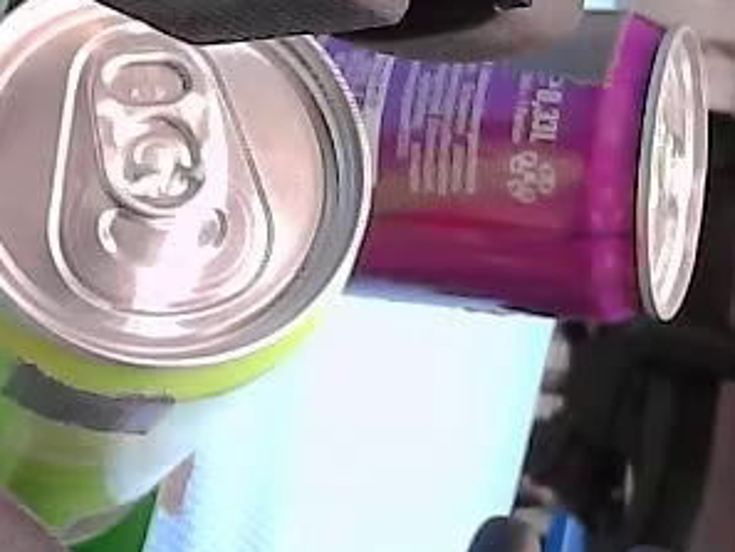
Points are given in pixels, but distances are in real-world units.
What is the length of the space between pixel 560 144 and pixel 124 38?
0.092m

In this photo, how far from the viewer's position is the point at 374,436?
64.9 centimetres

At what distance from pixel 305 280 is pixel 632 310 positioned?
3.90 inches

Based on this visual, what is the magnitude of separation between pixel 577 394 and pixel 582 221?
140.5 cm

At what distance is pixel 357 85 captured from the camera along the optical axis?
0.288m

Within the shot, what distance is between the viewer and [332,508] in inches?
24.17

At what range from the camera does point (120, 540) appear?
0.337 meters

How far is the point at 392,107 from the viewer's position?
28.5 cm

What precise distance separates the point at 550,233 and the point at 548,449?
1391mm

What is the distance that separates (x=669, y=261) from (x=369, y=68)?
63mm

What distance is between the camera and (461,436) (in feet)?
2.576

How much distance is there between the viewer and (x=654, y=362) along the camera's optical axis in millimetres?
1495

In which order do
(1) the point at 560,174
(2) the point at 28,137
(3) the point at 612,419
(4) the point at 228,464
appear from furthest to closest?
(3) the point at 612,419 > (4) the point at 228,464 > (1) the point at 560,174 > (2) the point at 28,137

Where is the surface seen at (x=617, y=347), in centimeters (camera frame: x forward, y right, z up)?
(162.1, 24.4, -6.8)

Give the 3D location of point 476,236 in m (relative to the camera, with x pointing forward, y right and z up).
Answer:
(0.284, 0.018, 0.007)

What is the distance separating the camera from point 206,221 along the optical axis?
0.204m

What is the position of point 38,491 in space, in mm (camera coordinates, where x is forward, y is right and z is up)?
(256, -51, -33)

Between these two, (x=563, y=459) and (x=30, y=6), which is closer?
(x=30, y=6)

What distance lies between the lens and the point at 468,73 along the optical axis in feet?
0.926

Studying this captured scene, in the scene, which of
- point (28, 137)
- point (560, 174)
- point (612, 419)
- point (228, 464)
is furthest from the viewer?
point (612, 419)

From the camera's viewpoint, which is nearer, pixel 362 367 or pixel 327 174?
pixel 327 174

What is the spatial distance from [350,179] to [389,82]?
0.077 metres

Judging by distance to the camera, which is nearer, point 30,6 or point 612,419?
point 30,6
